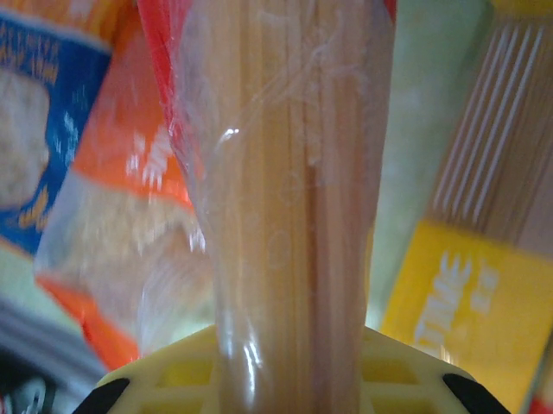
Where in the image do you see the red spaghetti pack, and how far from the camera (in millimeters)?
(285, 198), 57 millimeters

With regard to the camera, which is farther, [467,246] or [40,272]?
[40,272]

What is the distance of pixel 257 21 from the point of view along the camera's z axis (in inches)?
2.22

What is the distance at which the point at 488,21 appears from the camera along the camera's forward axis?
0.216 metres

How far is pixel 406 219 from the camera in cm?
22.6

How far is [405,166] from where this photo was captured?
0.228m

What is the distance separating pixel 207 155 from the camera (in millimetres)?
62

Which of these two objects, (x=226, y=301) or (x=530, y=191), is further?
(x=530, y=191)

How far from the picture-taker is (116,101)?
9.66 inches

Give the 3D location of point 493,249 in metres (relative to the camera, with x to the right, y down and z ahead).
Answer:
(0.118, 0.023, 0.183)

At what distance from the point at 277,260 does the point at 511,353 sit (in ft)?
0.612

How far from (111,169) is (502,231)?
25.1 cm

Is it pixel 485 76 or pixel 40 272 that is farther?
pixel 40 272

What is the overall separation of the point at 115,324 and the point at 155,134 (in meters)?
0.138

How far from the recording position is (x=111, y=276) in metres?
0.266

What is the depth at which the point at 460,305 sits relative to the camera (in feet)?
0.613

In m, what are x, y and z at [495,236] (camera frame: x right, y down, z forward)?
(0.119, 0.016, 0.183)

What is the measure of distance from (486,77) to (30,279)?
0.421 m
